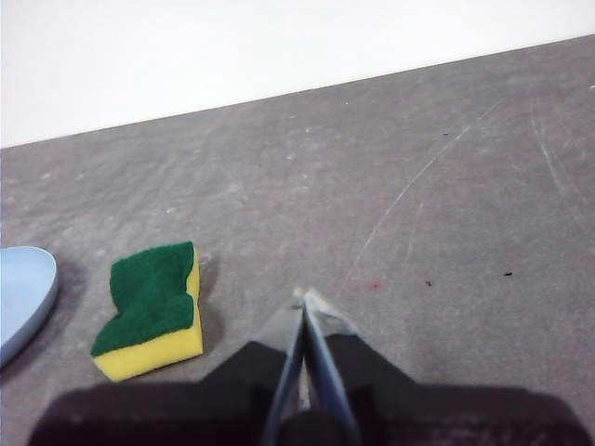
1. left or right for the sponge at <153, 332>
Left, that's it.
2. Left/right offset of the light-blue plate at <28, 267> with respect to the end effector? Round it.
26 centimetres to the left, roughly.
3. The sponge at <153, 332> - up or down from the gripper axis in the wrist image?
Go down to aim at the sponge at <153, 332>.
